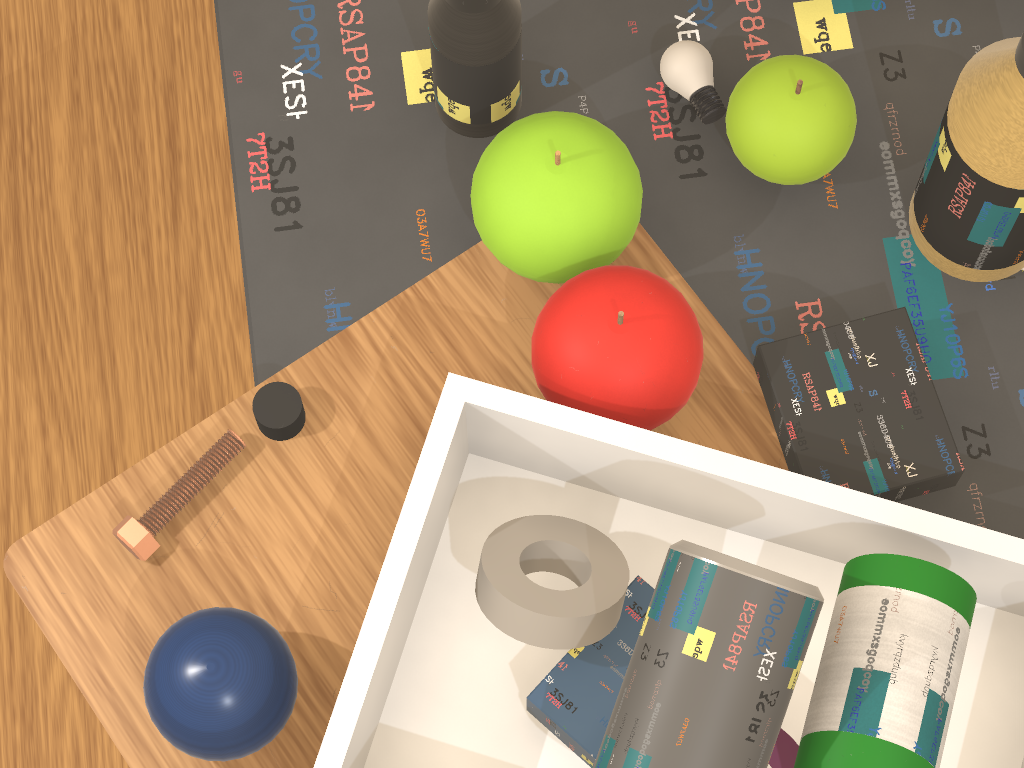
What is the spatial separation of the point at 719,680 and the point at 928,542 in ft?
0.450

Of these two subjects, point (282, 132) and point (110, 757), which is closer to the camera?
point (282, 132)

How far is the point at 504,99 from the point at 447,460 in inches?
7.80

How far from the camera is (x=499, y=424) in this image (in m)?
0.978

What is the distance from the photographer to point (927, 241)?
105.4cm

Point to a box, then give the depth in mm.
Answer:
(860, 408), 1013 mm

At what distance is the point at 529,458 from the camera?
101.1 cm

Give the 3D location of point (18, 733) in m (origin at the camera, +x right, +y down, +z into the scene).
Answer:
(-0.358, 0.254, 1.605)

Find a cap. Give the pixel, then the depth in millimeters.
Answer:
(279, 411), 1023 millimeters

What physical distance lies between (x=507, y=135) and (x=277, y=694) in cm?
27.7

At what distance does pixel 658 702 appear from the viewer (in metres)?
0.870

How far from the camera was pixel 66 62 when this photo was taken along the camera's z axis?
1.792 meters

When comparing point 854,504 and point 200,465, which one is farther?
point 200,465

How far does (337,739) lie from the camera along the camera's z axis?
0.913 metres

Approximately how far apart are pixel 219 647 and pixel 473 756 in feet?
0.421

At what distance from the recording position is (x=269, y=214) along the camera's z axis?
1077 millimetres

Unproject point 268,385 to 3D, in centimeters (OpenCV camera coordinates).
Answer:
(-11.3, 0.1, 102.7)

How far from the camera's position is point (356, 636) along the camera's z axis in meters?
1.005

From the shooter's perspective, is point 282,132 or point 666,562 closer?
point 666,562
